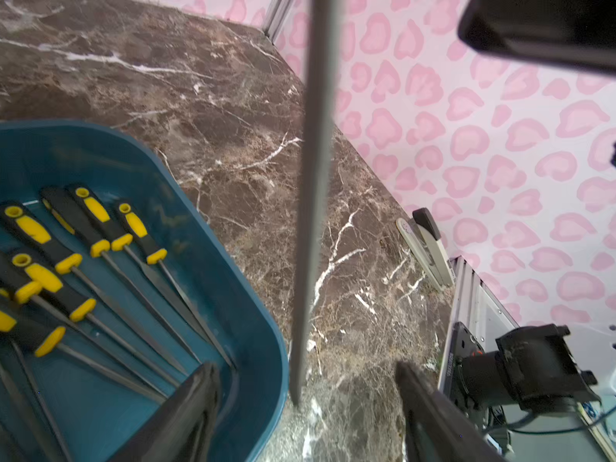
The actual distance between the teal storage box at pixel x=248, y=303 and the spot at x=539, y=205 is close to 62.9 cm.
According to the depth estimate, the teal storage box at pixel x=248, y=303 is 20.6 cm from the camera.
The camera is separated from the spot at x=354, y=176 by 53.0 cm.
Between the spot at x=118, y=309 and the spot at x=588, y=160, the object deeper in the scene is the spot at x=588, y=160.
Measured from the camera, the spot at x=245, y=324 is 21.7 cm away.
